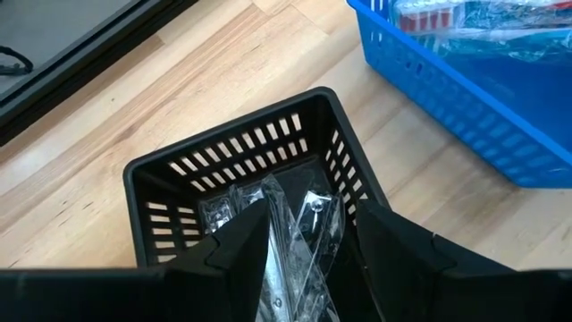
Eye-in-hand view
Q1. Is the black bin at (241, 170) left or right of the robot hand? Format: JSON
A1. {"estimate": "left"}

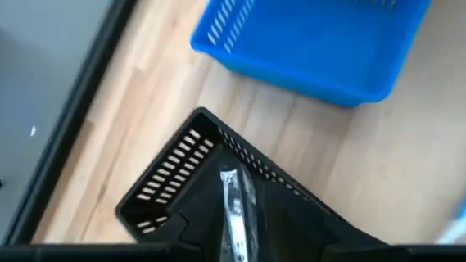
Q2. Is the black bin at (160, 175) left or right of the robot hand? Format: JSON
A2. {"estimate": "left"}

